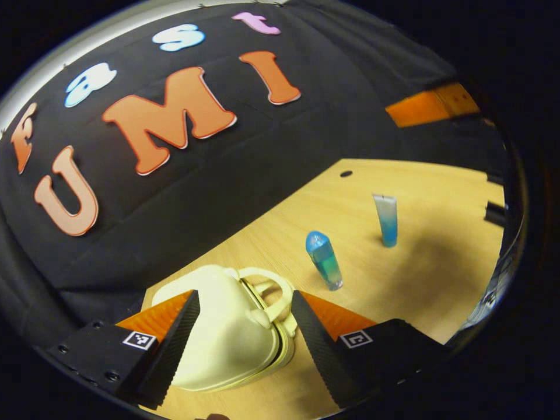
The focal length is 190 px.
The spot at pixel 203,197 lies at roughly 627 mm from the camera.
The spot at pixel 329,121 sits 775 mm from the camera.
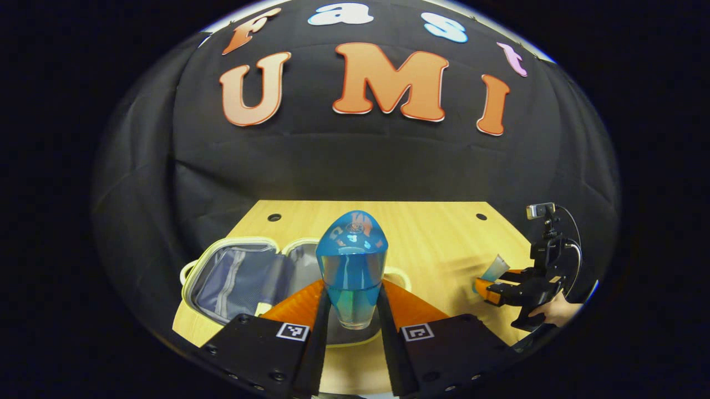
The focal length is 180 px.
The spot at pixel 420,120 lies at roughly 504 mm from the camera.
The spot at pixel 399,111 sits 486 mm from the camera.
